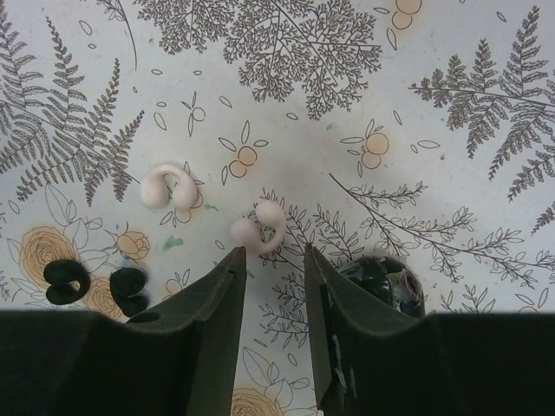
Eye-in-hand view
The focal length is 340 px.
Which is at a greater distance from the camera, the spot at (x=71, y=237) or the spot at (x=210, y=26)?
The spot at (x=71, y=237) sits farther back.

Work out how far the spot at (x=493, y=263) is from the camera's viewpoint.
Depth: 0.153 m.

Estimate the distance that separates the spot at (x=498, y=309) and the spot at (x=327, y=341).
It's about 0.118 m.

I need to know: is the spot at (x=498, y=309) over 0.11 m from the camera? Write 1 for yes and 0 for no.
1

